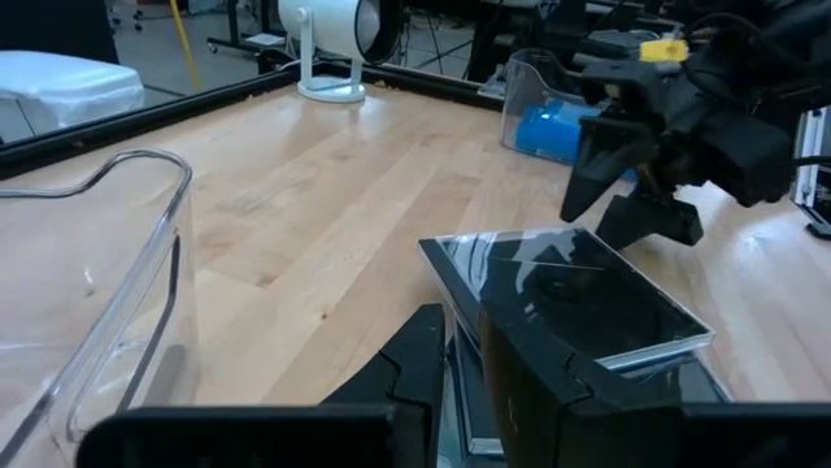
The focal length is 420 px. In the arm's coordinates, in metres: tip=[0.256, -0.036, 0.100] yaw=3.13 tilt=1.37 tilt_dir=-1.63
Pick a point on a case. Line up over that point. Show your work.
Case: at (111, 298)
Spot straight below the gripper: below the image
Gap right in the image: about -0.174 m
Gap up in the image: about 0.110 m
Image right, in the arm's axes = (cos(yaw), sin(yaw)) = (cos(3.13), sin(3.13)) = (-1.000, 0.012)
Image up, in the arm's axes = (-sin(yaw), cos(yaw)) = (-0.012, -1.000)
Move = gap right * image right + gap up * image up = -0.174 * (-1.000, 0.012) + 0.110 * (-0.012, -1.000) = (0.173, -0.112) m
Goal = tip + move = (0.256, -0.036) + (0.173, -0.112) = (0.429, -0.148) m
Distance to move = sqrt(0.173^2 + (-0.112)^2) = 0.206 m
Lined up already (within 0.02 m)? 0.206 >= 0.02, so no
